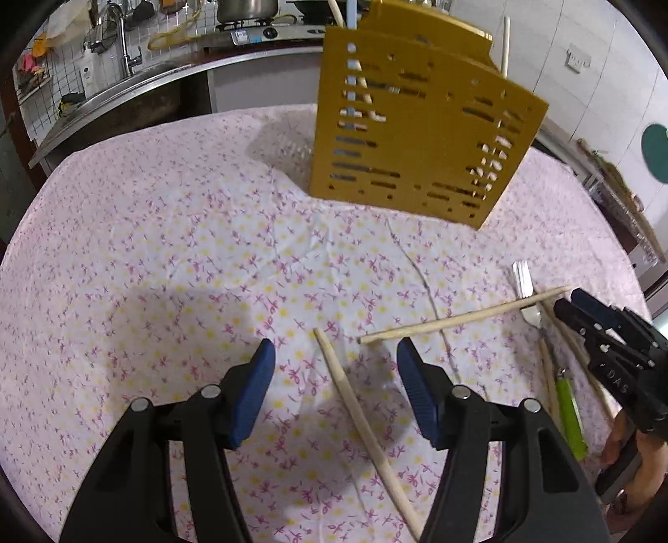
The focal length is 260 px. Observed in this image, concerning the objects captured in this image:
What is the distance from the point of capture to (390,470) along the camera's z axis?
0.10 m

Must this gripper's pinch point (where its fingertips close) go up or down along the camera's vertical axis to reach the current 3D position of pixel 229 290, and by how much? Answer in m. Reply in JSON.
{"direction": "up", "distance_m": 0.026}

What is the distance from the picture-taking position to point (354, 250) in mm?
169

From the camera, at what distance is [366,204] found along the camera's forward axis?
197 mm

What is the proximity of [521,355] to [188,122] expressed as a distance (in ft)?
1.42

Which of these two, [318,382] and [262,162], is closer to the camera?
[318,382]

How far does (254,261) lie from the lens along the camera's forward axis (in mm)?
156

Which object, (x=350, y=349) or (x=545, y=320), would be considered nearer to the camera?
(x=350, y=349)

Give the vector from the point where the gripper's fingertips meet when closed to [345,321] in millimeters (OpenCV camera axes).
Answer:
(6, -9, 12)

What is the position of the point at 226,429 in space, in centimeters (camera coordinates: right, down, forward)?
(-3.3, 4.7, 6.3)

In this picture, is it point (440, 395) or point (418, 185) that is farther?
point (418, 185)

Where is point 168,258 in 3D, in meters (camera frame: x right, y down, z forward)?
(-0.113, -0.011, 0.148)

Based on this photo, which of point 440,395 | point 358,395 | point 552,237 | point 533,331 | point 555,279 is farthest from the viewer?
point 552,237

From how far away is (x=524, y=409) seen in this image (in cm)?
6.0

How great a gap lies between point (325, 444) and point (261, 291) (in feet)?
0.30

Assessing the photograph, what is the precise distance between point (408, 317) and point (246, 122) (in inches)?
10.94

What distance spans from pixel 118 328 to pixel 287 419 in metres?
0.12

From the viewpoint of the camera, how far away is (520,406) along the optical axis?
0.06 meters

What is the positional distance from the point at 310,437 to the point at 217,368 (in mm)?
60

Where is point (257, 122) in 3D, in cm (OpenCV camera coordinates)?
(-9.2, -18.0, 25.8)

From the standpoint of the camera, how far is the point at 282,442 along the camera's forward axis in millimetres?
104

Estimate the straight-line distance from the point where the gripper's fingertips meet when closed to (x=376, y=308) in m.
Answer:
0.04

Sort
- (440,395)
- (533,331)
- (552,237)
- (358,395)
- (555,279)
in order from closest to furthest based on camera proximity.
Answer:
1. (440,395)
2. (358,395)
3. (533,331)
4. (555,279)
5. (552,237)

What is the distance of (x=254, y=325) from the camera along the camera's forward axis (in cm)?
13.5

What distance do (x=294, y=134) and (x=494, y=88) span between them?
0.20 m

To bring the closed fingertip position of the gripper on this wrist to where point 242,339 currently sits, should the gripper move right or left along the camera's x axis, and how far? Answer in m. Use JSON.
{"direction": "left", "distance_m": 0.049}

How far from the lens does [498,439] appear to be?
0.197 feet
